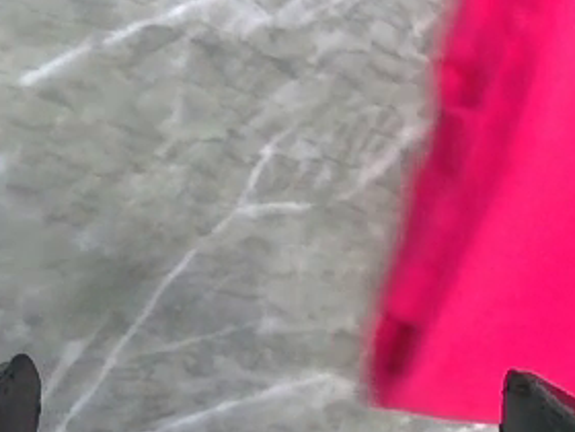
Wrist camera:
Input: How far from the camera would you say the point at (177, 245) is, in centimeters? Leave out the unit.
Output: 28.0
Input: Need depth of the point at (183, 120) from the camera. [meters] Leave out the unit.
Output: 0.275
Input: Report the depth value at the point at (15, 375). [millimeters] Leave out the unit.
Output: 138
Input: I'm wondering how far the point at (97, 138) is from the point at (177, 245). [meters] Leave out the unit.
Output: 0.045
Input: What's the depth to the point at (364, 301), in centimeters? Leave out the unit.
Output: 31.8
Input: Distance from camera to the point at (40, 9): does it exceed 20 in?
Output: Nope
